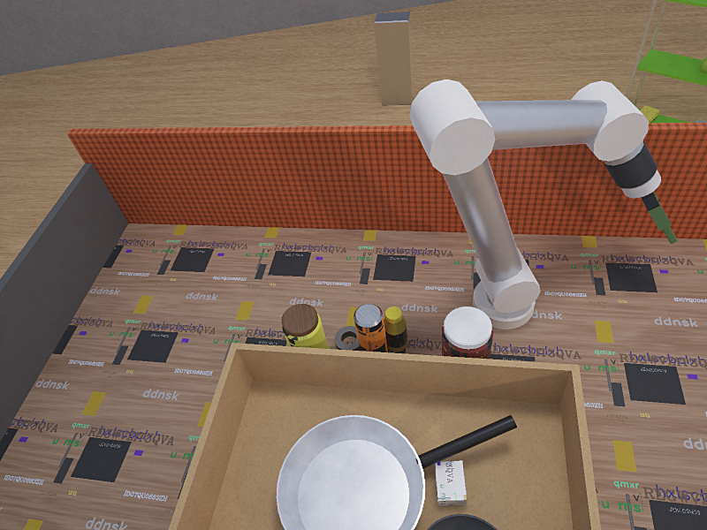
Estimate how far the box at (451,483) lies from the pan at (361,474) in the physical scene.
Answer:
My estimate is 151 mm.
How far does the pan at (361,474) lie from the point of view of this shot?
Answer:
It's roughly 927 mm from the lens.
Which of these is closer to the viewer: the bottle at (395,329) or the box at (451,483)?
Answer:
The box.
is the surface at (495,224) further away than 1300 mm from cam
Answer:
no
